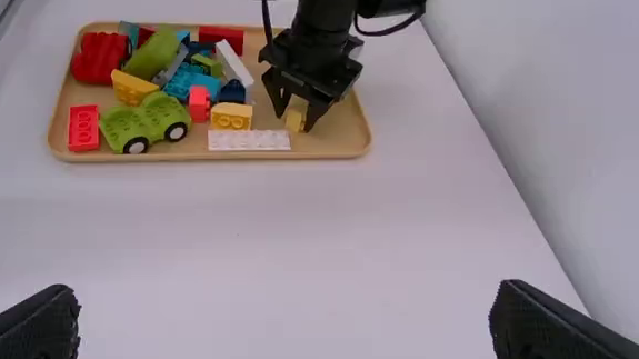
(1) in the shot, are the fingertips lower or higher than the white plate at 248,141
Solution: lower
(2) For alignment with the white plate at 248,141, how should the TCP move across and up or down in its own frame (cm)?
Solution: left: 4.5cm / down: 14.4cm
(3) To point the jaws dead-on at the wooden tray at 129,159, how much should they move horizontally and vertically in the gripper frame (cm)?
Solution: left: 17.1cm / down: 14.6cm
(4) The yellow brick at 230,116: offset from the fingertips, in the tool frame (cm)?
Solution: left: 6.7cm / down: 12.0cm / forward: 41.1cm
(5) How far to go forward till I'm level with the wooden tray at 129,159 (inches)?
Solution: 13.8in
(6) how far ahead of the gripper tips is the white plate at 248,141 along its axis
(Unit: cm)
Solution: 39.2cm
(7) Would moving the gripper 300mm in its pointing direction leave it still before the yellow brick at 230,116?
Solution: yes
